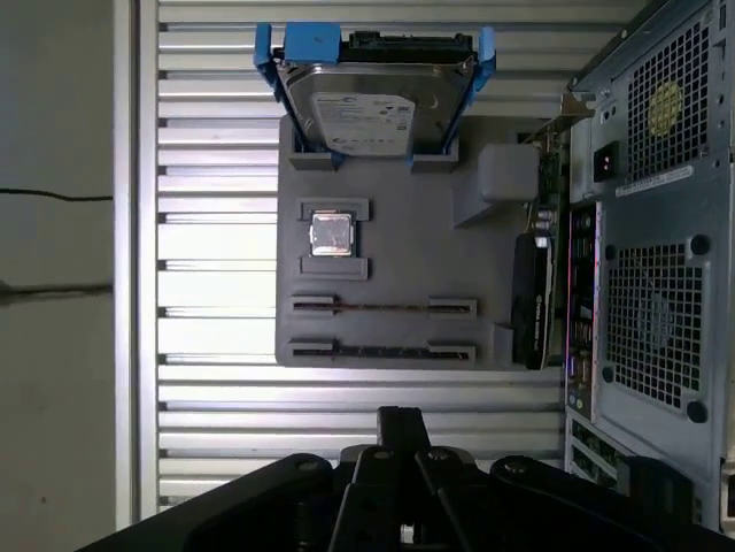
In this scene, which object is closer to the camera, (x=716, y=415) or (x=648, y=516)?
(x=648, y=516)

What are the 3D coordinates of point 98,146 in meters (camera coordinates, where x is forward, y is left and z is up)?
(1.136, 0.683, 0.340)

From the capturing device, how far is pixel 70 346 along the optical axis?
3.734ft

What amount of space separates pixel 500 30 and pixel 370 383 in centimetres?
31.0

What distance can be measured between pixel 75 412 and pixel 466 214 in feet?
3.99

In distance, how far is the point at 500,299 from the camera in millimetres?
365

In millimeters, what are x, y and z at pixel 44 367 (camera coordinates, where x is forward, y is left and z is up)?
(1137, 822, -218)

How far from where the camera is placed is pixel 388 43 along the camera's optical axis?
0.22m

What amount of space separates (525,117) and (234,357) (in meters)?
0.31

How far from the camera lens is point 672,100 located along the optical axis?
0.26 m

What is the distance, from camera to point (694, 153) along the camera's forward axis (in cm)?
24.6

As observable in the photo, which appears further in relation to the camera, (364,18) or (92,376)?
(92,376)

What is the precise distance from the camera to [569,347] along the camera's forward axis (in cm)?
35.8

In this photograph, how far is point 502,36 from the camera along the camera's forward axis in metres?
0.37

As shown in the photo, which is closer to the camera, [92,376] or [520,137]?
[520,137]

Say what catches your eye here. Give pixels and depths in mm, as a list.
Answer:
- grey holder tray (402, 246): 366 mm
- small silver processor chip (334, 234): 355 mm
- ram (385, 306): 364 mm
- blue bracket (310, 43): 215 mm
- black card (528, 304): 301 mm

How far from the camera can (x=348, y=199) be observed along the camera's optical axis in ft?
1.17

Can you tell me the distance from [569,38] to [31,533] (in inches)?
60.44
